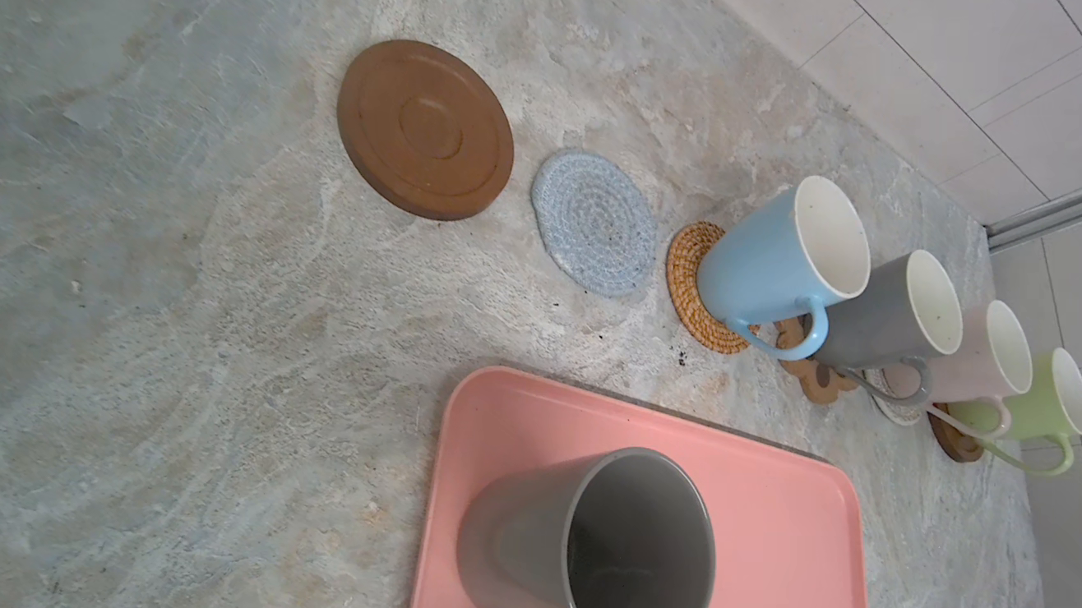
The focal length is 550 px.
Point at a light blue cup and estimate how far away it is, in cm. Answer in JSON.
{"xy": [788, 262], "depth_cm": 36.3}
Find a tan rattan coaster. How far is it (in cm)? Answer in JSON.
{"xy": [690, 245], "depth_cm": 45.1}
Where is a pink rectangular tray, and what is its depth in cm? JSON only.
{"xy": [788, 601], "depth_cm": 41.3}
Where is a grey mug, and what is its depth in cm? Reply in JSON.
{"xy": [898, 324], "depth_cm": 43.2}
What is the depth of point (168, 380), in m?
0.24
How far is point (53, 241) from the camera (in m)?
0.23
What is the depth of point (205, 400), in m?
0.25
